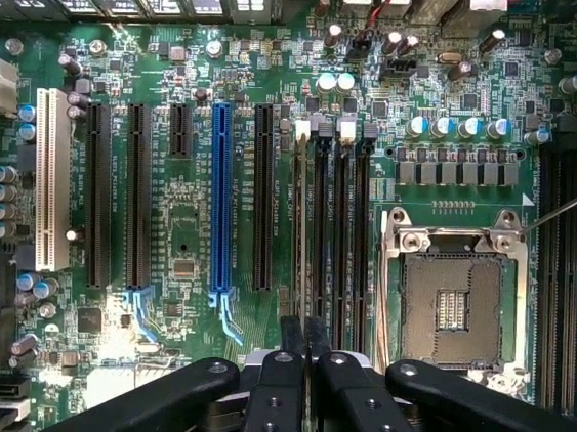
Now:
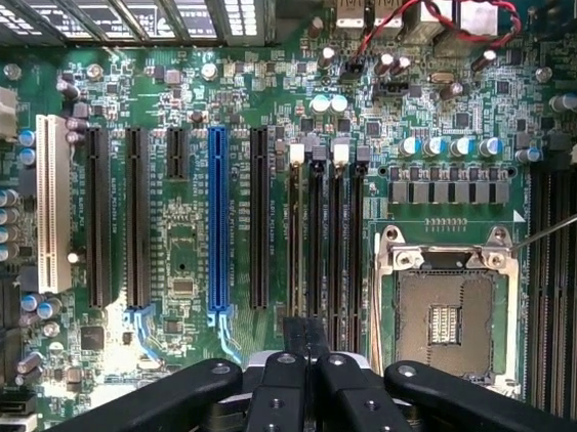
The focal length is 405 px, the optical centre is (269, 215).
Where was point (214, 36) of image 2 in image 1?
[220, 12]
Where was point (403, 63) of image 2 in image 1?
[411, 42]
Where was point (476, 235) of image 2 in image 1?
[484, 219]
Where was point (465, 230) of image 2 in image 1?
[473, 213]
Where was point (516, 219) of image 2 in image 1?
[524, 203]
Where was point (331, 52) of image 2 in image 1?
[338, 29]
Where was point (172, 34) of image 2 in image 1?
[178, 10]
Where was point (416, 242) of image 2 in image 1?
[423, 224]
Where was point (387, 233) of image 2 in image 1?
[394, 215]
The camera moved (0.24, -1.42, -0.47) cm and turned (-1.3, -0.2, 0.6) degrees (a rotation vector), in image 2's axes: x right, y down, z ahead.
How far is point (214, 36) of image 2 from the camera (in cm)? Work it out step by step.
Match in image 1: (220, 12)
Lens distortion: small
With the camera's turn undone = (220, 12) rotated by (1.3, 0.2, -0.6) degrees = (219, 1)
Disparity in y = 1 - 36 = -35 px
Pixels from centre = 1 - 215 = -214 px
Depth = (focal length * move down - pixels from centre * move ahead) / disparity = (405 * (-1.42) - (-214) * (-0.47)) / (-35) = (-575.1 - 100.58) / (-35) = -675.68 / (-35) = 19.3 cm
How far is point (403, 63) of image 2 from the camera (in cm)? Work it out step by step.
Match in image 1: (411, 42)
Lens distortion: small
With the camera's turn undone = (411, 42) rotated by (1.3, 0.2, -0.6) degrees = (412, 29)
Disparity in y = 29 - 63 = -34 px
Pixels from centre = 29 - 215 = -186 px
Depth = (focal length * move down - pixels from centre * move ahead) / disparity = (405 * (-1.42) - (-186) * (-0.47)) / (-34) = (-575.1 - 87.42) / (-34) = -662.52 / (-34) = 19.5 cm
